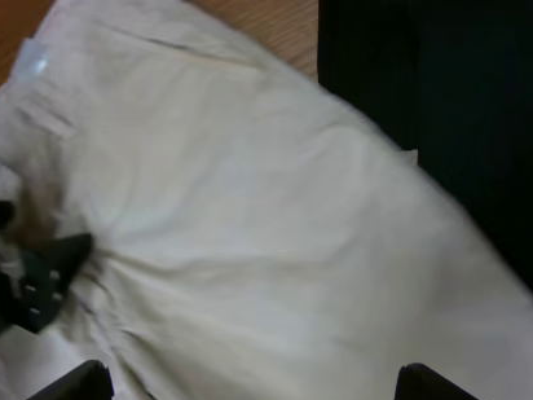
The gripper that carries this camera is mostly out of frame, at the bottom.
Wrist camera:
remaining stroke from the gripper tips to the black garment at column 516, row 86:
0.182 meters
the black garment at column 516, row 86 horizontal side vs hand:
Right
